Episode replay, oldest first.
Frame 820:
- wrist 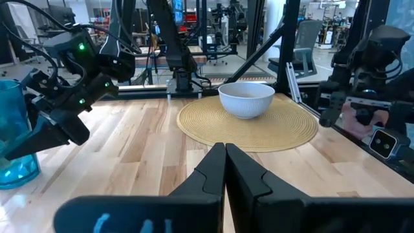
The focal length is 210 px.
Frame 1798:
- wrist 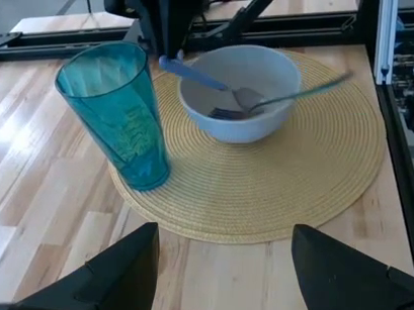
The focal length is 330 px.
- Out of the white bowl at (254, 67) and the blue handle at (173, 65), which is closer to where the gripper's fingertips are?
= blue handle
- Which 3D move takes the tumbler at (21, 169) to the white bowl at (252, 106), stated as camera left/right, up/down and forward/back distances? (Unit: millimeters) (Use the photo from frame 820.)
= 426 to the right, 115 up, 177 forward
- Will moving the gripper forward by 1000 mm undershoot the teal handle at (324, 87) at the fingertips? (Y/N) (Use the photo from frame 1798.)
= N
